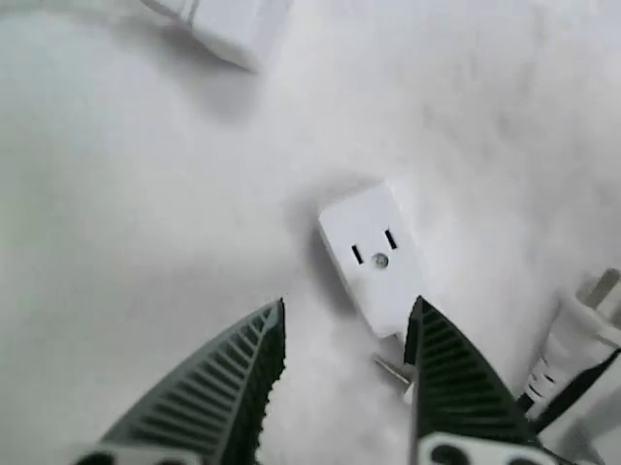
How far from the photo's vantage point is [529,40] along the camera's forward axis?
0.424 ft

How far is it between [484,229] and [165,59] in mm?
113

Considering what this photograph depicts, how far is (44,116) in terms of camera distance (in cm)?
14.4

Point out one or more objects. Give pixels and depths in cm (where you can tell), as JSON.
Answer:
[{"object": "white rectangular plastic outlet socket", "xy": [374, 254], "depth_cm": 14.6}, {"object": "black cord", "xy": [574, 391]}, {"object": "white table", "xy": [117, 194], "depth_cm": 14.9}]

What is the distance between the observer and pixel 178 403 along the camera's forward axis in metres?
0.09

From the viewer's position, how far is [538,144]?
0.14m

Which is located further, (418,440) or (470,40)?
(470,40)

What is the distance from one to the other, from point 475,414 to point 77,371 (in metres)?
0.15

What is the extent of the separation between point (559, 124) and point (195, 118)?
11.1 cm

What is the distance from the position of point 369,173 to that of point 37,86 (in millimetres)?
110

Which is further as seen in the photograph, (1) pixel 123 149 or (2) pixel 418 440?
(1) pixel 123 149

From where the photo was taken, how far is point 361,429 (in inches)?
6.43

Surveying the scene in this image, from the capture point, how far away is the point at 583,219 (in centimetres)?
13.9

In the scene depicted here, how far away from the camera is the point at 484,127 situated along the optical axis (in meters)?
0.14

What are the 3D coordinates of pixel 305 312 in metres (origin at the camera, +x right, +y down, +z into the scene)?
(0.002, 0.030, 0.155)

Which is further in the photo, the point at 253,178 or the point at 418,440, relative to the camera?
the point at 253,178

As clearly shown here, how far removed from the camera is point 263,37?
13.1cm

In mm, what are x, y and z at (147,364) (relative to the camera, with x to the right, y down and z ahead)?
(-57, 51, 166)
